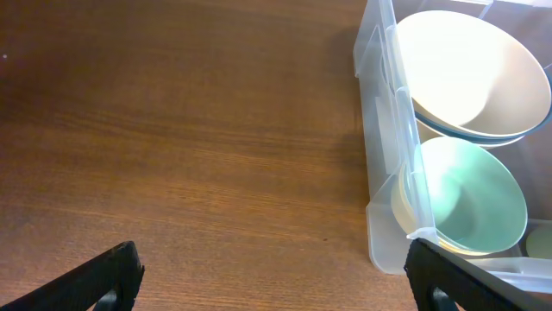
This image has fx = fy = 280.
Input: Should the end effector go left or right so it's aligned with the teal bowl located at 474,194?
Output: right
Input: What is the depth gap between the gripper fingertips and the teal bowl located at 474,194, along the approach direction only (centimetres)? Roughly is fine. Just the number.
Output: 19
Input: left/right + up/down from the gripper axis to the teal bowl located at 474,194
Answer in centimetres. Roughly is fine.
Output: right by 22, down by 10
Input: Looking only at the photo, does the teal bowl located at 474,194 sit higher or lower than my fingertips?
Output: higher
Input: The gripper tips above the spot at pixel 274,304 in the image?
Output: yes
